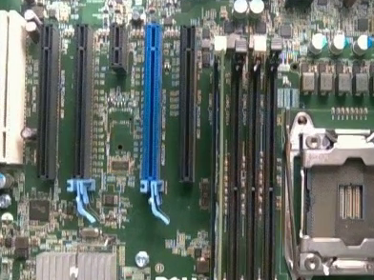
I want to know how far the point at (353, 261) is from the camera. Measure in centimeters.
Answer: Approximately 20.6 centimeters.
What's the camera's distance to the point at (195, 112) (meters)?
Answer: Approximately 0.224 meters.
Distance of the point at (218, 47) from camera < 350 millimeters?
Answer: Yes.
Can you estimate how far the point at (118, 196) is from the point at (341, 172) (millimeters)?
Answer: Approximately 132 millimeters.
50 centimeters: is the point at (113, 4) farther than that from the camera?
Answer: No.
